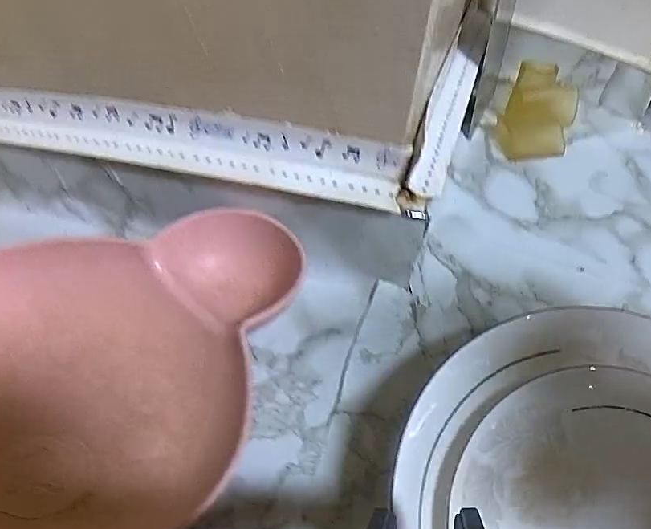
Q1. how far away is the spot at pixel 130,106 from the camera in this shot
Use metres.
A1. 0.286

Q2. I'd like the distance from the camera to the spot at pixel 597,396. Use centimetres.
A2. 24.1

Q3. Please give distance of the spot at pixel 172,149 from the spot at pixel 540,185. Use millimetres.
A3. 230

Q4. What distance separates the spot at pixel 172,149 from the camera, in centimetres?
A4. 28.2

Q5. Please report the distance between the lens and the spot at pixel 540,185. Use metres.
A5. 0.372

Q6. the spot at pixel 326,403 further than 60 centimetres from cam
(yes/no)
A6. no

